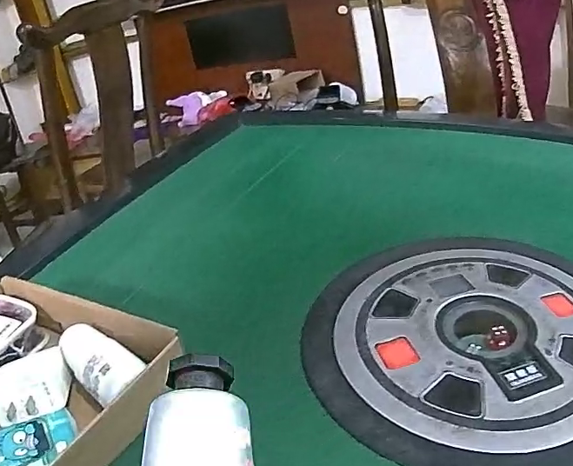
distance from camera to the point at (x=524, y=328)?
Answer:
I'd estimate 31.3 cm.
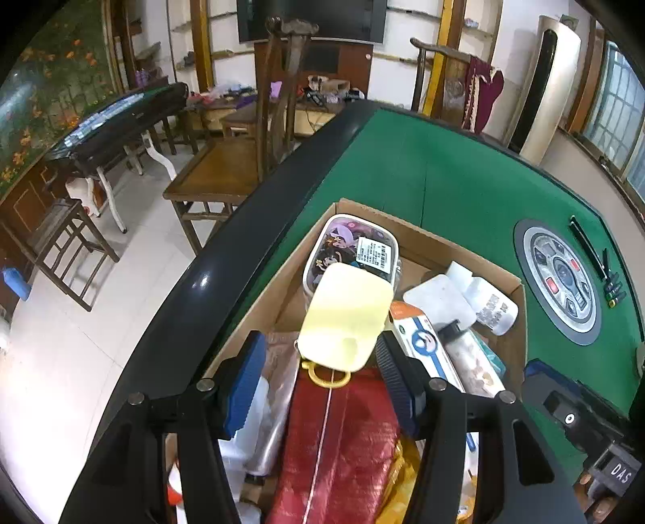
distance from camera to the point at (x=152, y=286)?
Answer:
I'd estimate 106.9 cm.
